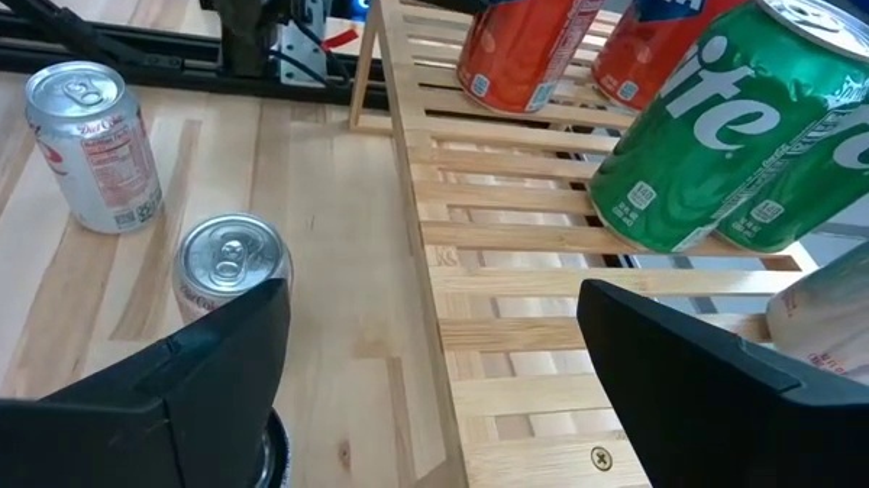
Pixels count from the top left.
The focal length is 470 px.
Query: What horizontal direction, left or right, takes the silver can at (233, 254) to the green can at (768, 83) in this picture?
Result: right
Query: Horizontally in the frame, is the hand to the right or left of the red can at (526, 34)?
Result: left
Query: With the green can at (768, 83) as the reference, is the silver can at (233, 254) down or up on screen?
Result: down
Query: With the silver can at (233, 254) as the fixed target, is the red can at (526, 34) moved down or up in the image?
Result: down
